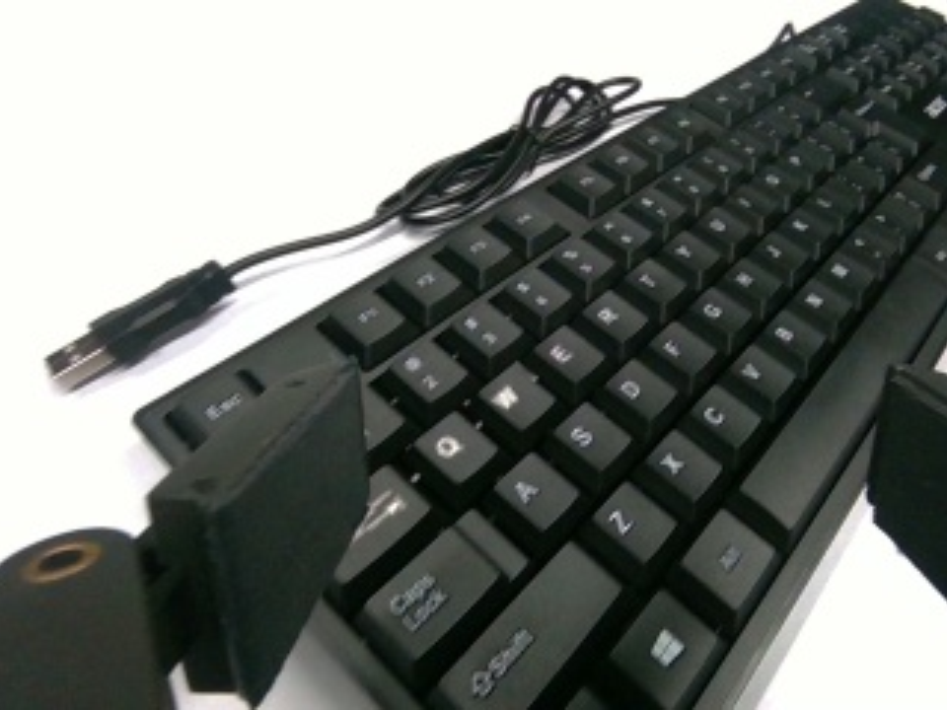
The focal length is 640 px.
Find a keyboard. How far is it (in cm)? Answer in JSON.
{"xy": [625, 347], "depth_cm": 16.7}
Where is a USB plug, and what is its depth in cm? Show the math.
Location: (137, 326)
Edges: (129, 305), (152, 350)
Size in pixels = √((152 − 129)² + (350 − 305)²) = 51 px
Actual size ≈ 1.3 cm
Depth = focal length × actual size ÷ size in pixels = 640 × 1.3 ÷ 51 = 16.3 cm
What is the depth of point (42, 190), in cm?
19.8
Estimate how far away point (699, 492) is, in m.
0.142
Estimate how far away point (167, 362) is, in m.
0.166
